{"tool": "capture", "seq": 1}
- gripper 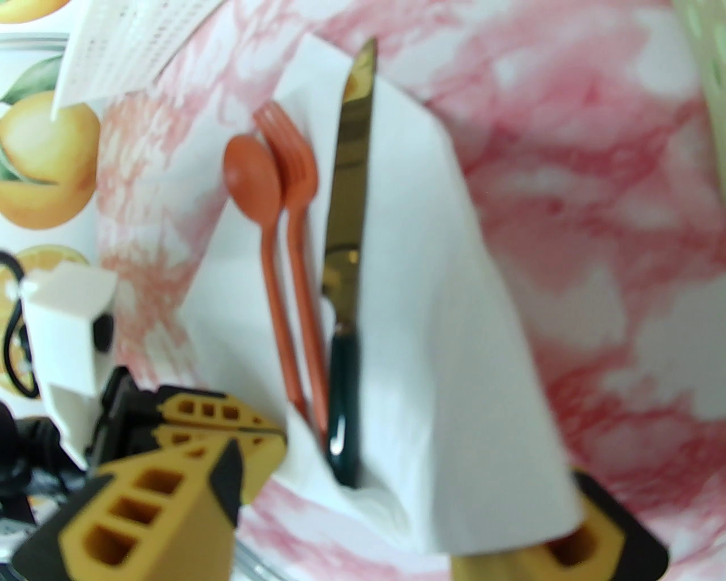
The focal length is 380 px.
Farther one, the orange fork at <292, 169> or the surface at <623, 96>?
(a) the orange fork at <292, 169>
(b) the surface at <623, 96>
a
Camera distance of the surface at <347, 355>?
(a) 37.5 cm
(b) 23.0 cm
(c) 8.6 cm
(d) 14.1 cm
d
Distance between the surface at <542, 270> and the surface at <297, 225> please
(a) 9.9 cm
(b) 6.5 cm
a
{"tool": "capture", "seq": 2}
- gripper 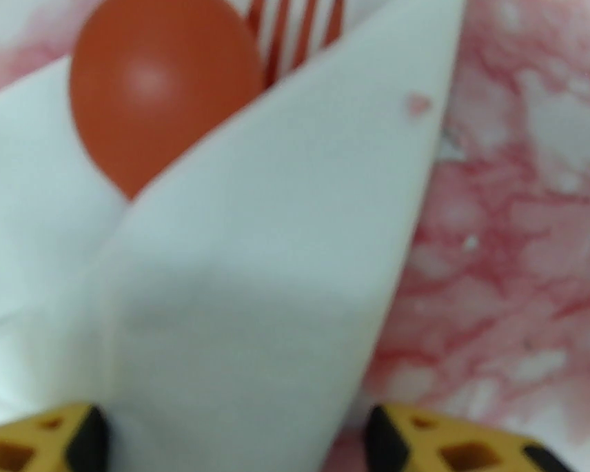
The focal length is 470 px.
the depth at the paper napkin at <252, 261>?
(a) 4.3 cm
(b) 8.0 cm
b
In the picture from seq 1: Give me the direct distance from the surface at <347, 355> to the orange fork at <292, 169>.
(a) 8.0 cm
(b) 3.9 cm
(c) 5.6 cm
a
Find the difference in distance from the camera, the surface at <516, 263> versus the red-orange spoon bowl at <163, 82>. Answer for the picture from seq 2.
3.0 cm.
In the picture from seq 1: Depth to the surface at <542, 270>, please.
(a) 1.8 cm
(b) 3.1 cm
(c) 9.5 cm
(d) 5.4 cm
c
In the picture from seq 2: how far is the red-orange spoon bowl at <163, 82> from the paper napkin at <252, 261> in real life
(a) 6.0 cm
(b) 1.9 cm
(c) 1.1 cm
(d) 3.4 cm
d
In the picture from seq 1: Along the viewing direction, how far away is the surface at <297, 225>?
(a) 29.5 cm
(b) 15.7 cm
b
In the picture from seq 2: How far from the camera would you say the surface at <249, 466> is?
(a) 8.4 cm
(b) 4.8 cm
a
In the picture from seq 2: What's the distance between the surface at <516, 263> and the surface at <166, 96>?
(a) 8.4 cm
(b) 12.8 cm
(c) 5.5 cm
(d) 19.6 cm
a
